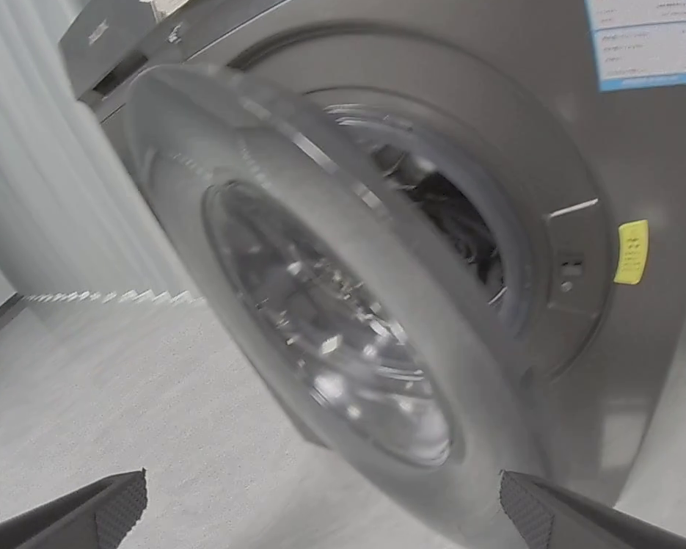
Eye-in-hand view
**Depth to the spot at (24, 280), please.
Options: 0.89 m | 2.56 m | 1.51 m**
2.56 m

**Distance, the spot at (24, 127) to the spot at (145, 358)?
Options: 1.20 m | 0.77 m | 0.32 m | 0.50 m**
1.20 m

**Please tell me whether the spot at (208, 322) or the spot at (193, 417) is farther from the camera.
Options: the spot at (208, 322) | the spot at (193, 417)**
the spot at (208, 322)

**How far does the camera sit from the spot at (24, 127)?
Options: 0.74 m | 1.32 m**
1.32 m

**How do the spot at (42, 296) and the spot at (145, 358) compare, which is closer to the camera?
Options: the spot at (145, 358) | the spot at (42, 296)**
the spot at (145, 358)

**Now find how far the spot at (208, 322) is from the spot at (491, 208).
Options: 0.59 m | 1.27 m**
1.27 m

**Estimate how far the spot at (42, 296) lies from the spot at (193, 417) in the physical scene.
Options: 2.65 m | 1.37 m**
2.65 m

